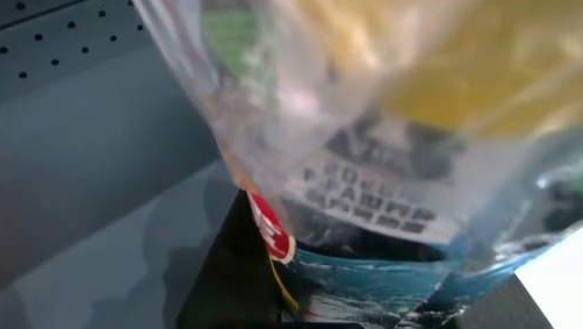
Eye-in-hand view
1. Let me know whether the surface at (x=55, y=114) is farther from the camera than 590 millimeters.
no
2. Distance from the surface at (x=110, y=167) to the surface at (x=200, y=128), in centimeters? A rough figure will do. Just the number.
7
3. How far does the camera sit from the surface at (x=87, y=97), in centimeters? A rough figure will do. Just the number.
30
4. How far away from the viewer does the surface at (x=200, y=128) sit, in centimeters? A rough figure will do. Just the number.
29
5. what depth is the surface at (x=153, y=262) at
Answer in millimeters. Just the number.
233
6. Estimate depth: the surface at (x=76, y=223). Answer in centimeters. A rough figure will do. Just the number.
24
